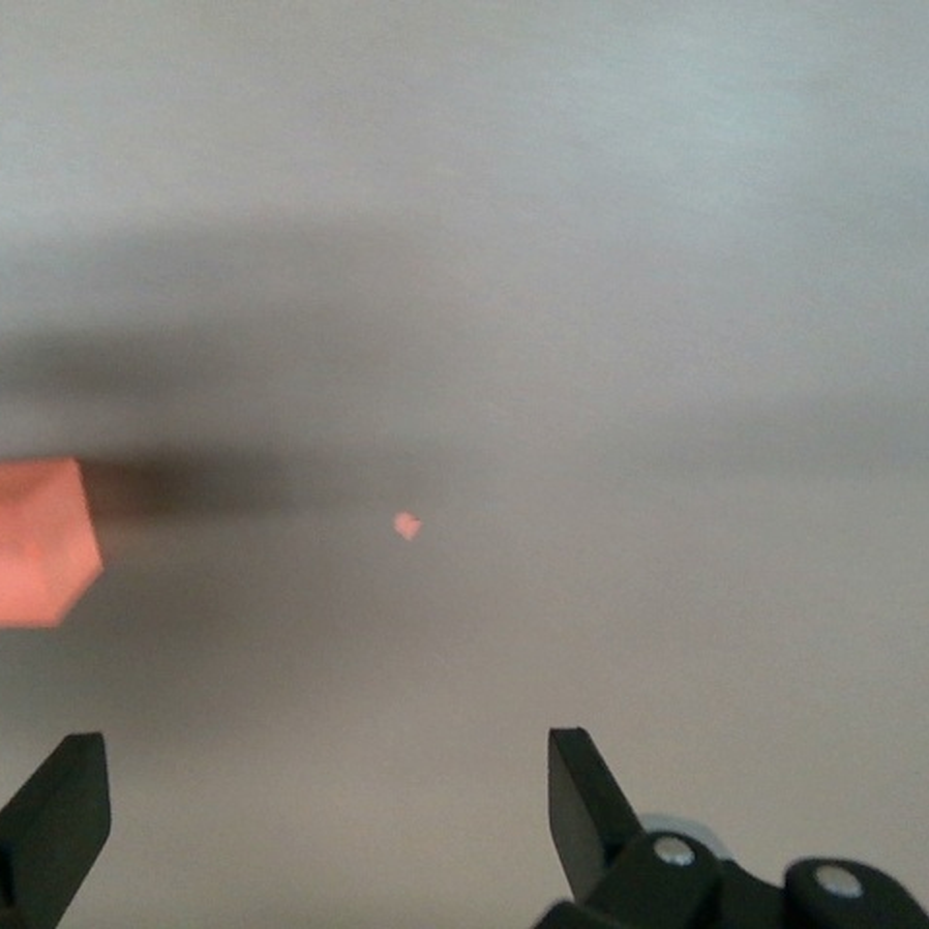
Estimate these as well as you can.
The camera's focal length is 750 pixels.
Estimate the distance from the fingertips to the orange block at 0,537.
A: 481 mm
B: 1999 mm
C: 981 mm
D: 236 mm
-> D
